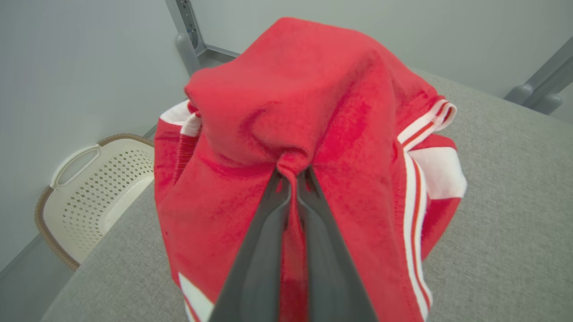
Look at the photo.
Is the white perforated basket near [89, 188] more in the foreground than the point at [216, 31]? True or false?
True
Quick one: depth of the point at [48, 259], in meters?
The depth is 0.44 m.
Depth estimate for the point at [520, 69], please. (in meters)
I'd estimate 0.44 m.
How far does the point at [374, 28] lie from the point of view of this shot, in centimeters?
About 52 cm.
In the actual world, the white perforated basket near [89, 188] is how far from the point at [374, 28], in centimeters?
approx 76 cm
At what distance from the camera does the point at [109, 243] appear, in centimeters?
It's roughly 17 cm from the lens.
